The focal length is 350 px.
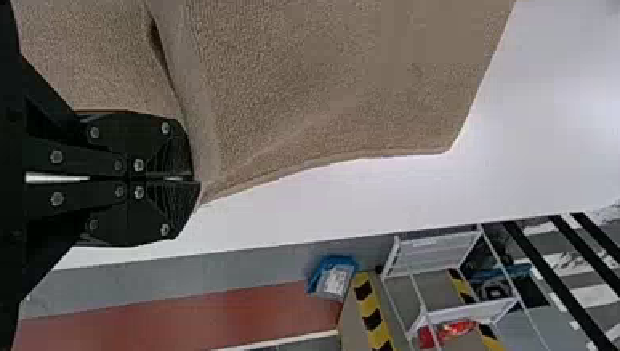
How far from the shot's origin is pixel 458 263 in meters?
2.255

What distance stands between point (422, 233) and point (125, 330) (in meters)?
1.908

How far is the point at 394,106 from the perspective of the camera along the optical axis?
1.086 ft

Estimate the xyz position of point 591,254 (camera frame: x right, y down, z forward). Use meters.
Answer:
(1.577, 0.439, 1.898)

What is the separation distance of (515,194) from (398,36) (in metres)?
0.348

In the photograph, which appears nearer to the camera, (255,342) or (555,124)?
(555,124)

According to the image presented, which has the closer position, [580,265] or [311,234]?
[311,234]

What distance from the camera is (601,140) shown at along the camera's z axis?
0.464 meters

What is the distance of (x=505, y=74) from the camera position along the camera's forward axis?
35.9 cm

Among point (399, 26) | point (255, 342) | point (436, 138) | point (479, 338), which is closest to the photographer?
point (399, 26)

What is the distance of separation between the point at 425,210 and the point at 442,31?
0.870ft

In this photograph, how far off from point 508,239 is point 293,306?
1.517 metres

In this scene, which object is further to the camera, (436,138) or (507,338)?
(507,338)

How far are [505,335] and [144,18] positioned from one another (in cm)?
242.9

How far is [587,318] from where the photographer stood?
1603 mm

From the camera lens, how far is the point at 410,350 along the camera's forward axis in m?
1.882

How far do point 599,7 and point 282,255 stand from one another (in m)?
1.775

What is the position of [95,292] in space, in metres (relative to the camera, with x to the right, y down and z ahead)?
(-1.117, 0.609, 1.814)

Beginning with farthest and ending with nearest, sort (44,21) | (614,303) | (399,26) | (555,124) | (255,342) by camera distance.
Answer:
(614,303) → (255,342) → (555,124) → (399,26) → (44,21)

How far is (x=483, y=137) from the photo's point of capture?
0.415 meters

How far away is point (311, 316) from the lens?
100.74 inches

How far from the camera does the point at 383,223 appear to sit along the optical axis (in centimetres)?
48.9

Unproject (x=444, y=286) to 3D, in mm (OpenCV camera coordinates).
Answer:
(865, 710, 2208)
